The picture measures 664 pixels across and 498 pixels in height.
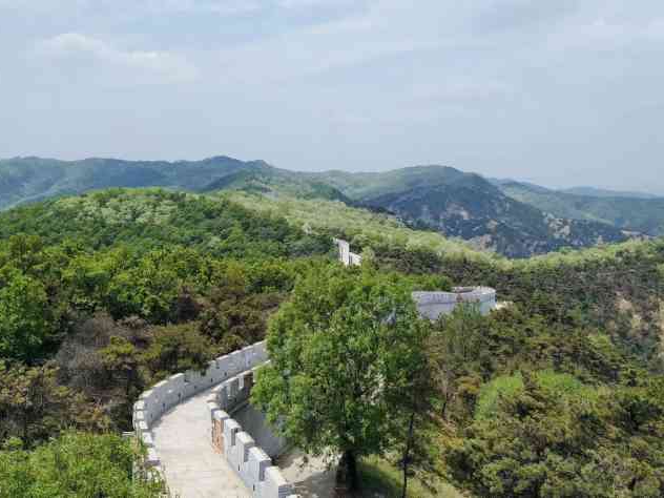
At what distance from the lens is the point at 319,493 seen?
19.7 metres

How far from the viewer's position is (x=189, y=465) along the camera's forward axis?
658 inches

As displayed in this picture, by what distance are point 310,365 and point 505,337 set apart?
75.7 ft

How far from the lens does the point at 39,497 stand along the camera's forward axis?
10.1 meters

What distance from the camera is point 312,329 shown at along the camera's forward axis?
20167 millimetres

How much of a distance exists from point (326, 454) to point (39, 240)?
20.4 m

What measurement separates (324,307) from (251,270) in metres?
22.3

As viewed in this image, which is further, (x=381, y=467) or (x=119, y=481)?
(x=381, y=467)

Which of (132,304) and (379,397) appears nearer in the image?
(379,397)

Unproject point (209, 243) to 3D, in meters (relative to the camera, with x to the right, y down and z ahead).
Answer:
(-13.86, -0.65, 73.77)

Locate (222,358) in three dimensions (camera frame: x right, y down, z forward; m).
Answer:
(-4.11, 4.11, 24.39)

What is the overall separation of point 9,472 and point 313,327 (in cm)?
1070

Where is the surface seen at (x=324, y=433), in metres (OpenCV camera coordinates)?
(-0.22, 5.23, 18.50)

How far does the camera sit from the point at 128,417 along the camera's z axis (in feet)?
68.4

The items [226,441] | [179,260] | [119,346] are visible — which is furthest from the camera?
[179,260]

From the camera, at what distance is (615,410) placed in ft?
72.5

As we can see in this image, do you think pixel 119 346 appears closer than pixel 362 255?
Yes

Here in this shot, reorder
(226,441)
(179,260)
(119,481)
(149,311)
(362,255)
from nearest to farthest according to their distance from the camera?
(119,481) → (226,441) → (149,311) → (179,260) → (362,255)

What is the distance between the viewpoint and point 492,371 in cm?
3501

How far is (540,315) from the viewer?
167 ft

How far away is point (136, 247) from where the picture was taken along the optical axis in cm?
6952

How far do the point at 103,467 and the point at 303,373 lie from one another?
8.19m

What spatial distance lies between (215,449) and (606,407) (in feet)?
43.4
